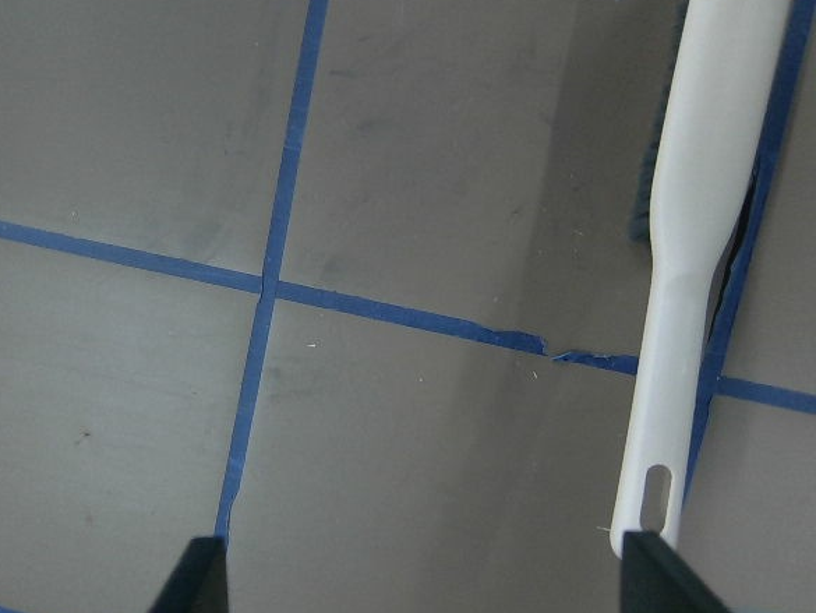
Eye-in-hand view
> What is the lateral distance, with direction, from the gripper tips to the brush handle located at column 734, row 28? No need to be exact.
0.14 m to the right
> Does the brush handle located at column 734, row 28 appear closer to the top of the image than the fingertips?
yes
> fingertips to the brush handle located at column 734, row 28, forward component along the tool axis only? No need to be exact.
0.12 m
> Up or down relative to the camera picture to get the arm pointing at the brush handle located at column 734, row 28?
up
